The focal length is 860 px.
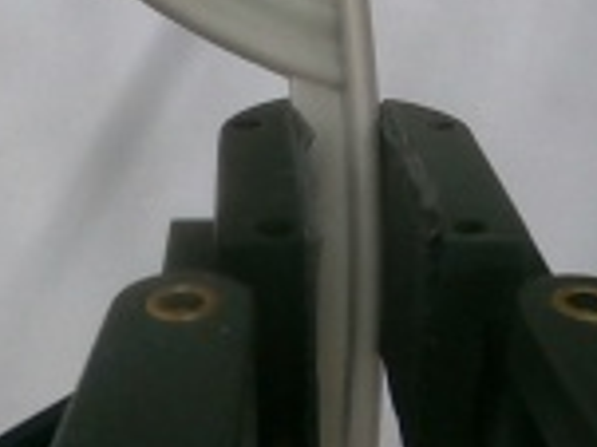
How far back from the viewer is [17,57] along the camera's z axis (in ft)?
0.68

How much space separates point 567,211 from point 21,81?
0.14 metres

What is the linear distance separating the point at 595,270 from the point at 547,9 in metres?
0.07

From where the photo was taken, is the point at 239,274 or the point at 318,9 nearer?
the point at 239,274

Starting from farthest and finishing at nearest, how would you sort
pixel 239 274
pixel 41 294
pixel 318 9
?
pixel 41 294 → pixel 318 9 → pixel 239 274

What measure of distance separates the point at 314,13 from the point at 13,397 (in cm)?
11.5

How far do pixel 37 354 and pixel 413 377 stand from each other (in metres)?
0.12

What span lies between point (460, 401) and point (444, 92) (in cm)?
14.3

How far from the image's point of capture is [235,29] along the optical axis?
0.337 feet

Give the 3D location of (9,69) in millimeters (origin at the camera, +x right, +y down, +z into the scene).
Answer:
(-70, -37, 207)

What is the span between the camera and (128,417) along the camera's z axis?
6.5 centimetres

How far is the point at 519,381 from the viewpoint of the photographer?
0.254 feet

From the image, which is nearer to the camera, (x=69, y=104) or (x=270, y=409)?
(x=270, y=409)

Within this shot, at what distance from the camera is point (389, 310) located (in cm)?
10.1

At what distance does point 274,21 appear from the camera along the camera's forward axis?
0.10 metres

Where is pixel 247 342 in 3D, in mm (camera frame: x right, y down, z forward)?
(-5, 10, 75)

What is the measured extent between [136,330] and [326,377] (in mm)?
34

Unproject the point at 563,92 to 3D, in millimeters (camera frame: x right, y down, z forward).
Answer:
(68, -34, 225)

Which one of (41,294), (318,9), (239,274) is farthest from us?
(41,294)

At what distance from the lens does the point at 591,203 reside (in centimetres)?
21.5

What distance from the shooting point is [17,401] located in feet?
0.59

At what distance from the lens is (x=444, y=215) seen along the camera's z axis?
89mm

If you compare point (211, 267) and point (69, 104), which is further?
point (69, 104)
